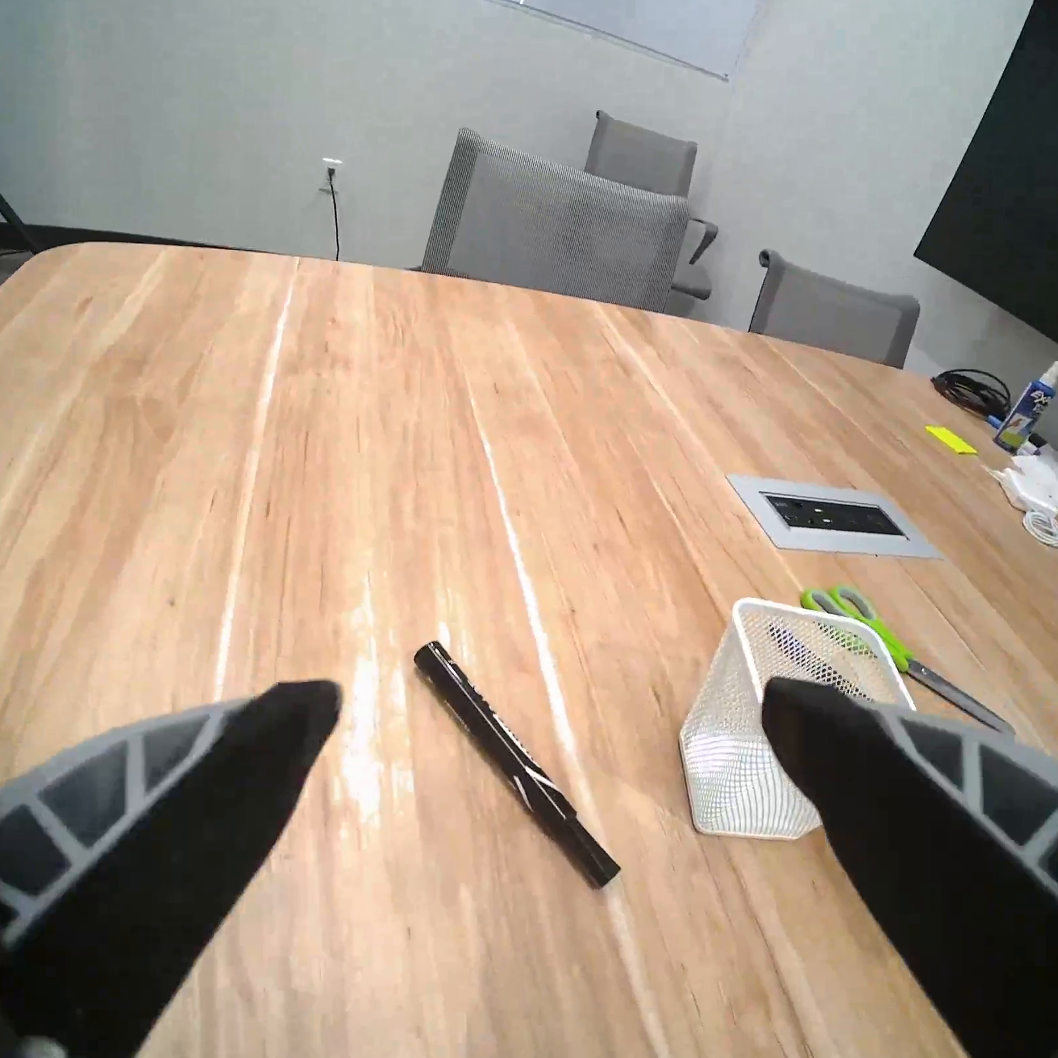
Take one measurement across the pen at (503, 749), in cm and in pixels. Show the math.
Actual span ≈ 16.3 cm
Edge pixels: (421, 647), (609, 881)
Span in pixels = sqrt((609 - 421)^2 + (881 - 647)^2) = 300 px
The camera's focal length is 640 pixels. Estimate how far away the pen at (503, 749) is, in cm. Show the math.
Depth = focal length * actual span / span in pixels = 640 * 16.3 / 300 = 34.8 cm
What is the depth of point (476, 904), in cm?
28.8
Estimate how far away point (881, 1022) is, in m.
0.286
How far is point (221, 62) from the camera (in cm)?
194.4
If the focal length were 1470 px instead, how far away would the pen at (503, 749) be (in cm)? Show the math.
Depth = focal length * actual span / span in pixels = 1470 * 16.3 / 300 = 79.9 cm
